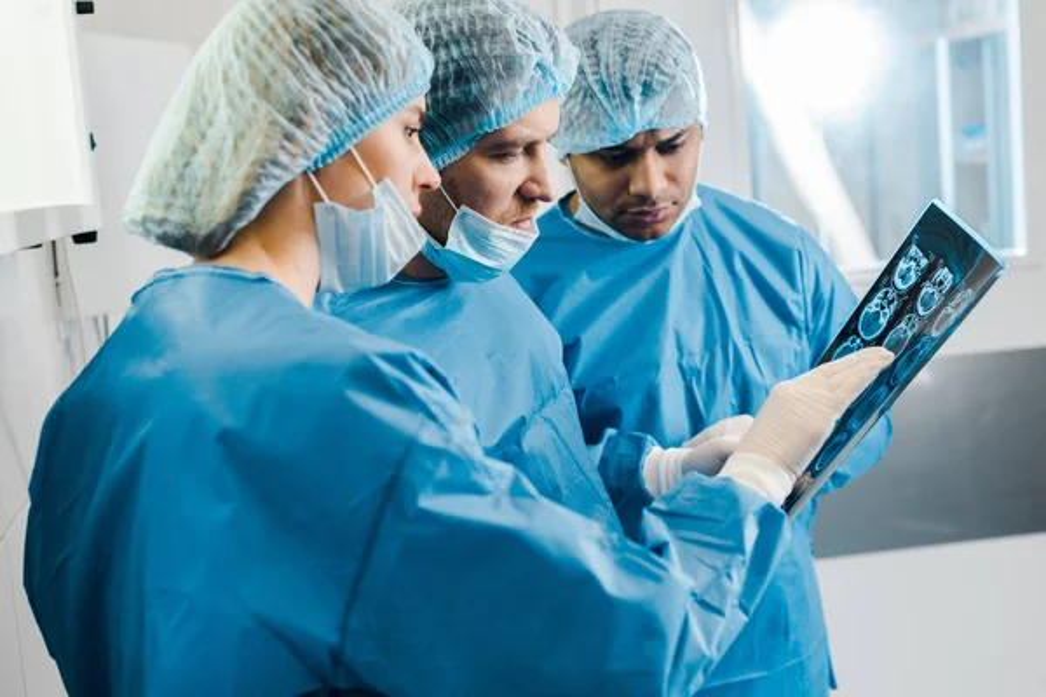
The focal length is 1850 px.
shallower of the x-ray film and the blue surgical cap seen at (630,81)	The x-ray film
the blue medical gown seen at (701,372) camera depth	2.70 meters
depth reading for the white latex glove seen at (801,422)	2.14 meters
the blue surgical cap seen at (630,81) to the blue medical gown seen at (701,372) dist	0.43 meters
3D distance between the white latex glove seen at (801,422) and the blue surgical mask seen at (365,237)	0.56 meters
